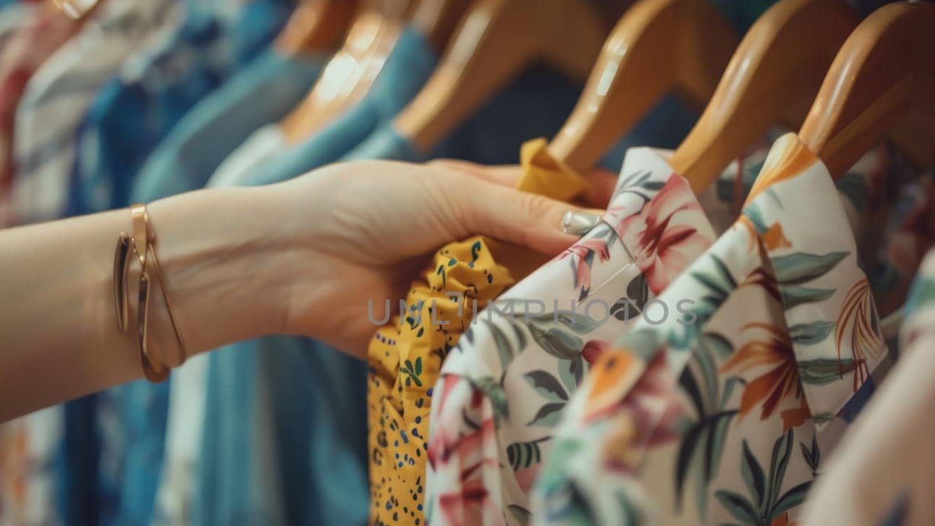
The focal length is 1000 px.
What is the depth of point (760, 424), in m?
0.362
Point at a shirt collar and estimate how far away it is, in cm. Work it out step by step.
Location: (816, 272)
Opposite edges: (786, 136), (846, 403)
Size in the image = √((846 - 786)² + (403 - 136)²) = 274 px
Actual size ≈ 10.0 cm
Depth = focal length × actual size / size in the image = 1000 × 10.0 / 274 = 36.5 cm
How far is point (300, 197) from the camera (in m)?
0.474
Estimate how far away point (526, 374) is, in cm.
39.0
